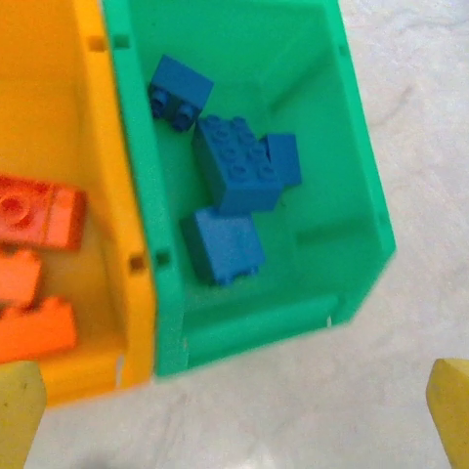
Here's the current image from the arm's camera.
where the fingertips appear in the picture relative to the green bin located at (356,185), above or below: below
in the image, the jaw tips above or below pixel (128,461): above
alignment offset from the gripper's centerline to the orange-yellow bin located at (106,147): 2 in to the left; 2 in up
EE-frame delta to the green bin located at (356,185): 2 in to the right; 0 in up; 5 in forward
